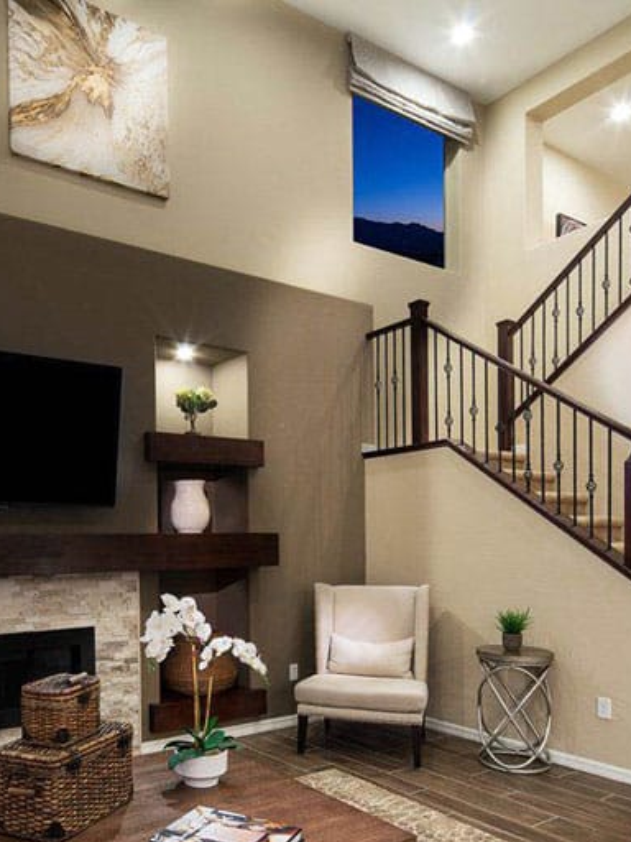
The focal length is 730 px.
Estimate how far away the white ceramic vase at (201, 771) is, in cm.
250.0
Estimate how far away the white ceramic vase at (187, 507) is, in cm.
467.2
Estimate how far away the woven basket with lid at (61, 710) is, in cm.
227.9
